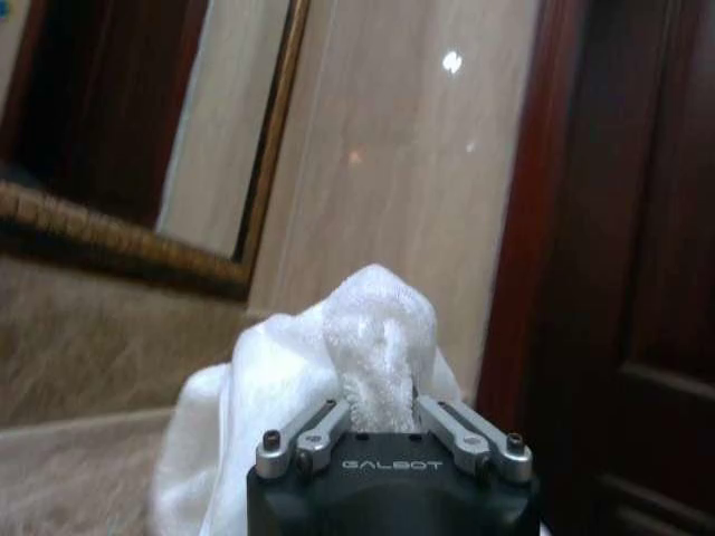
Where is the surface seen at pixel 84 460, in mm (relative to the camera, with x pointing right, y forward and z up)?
(-257, 332, -130)

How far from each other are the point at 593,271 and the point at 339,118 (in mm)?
487

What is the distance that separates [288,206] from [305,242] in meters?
0.066

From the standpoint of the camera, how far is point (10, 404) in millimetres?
325

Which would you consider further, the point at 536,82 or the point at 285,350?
the point at 536,82

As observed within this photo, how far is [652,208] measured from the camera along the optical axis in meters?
0.567

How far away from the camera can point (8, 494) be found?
0.889 ft

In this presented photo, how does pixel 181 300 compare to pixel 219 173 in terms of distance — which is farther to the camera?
pixel 219 173

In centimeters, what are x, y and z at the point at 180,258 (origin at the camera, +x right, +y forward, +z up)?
(-23.0, 45.5, 1.4)

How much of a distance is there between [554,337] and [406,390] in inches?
20.09

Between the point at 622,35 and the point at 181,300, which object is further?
the point at 622,35

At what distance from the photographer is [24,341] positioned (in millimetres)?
328

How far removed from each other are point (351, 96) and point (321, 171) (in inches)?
4.80

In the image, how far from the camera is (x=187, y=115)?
2.662ft

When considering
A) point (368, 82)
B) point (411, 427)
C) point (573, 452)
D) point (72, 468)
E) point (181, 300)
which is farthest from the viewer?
point (368, 82)

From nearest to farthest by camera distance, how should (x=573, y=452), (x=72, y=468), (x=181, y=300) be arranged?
(x=72, y=468), (x=181, y=300), (x=573, y=452)

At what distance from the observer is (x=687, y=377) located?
0.524 metres

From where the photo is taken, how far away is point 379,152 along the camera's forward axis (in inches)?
25.66

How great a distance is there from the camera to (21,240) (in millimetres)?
315

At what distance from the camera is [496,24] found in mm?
605

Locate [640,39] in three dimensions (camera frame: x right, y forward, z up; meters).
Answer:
(0.469, 0.604, 0.296)

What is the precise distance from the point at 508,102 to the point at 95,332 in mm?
613
